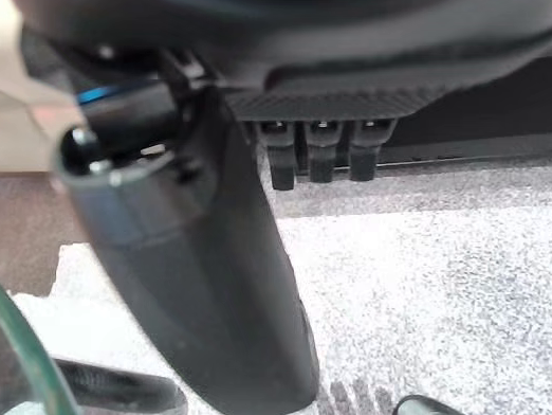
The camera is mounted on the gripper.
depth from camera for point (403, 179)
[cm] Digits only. 52.3
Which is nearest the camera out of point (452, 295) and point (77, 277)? point (452, 295)
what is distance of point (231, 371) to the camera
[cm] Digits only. 8.4
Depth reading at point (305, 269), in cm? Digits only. 49.8
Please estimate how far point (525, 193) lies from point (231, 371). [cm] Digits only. 53.8
